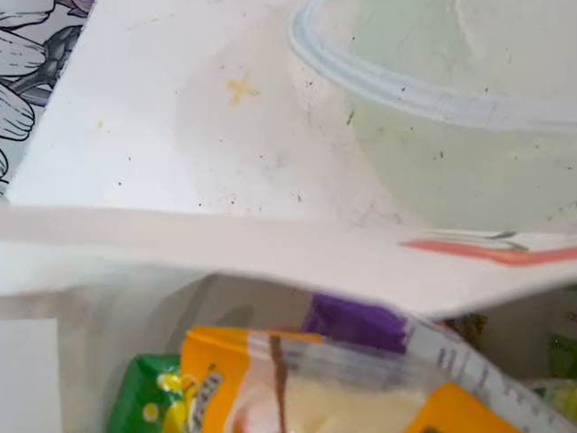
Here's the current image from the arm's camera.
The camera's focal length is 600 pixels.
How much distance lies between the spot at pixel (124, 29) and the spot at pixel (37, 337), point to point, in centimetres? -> About 37.2cm
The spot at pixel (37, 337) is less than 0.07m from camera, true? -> No
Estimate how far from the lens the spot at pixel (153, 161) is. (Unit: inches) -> About 16.1in
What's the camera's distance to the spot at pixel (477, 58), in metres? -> About 0.322m
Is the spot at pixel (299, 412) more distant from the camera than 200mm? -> No
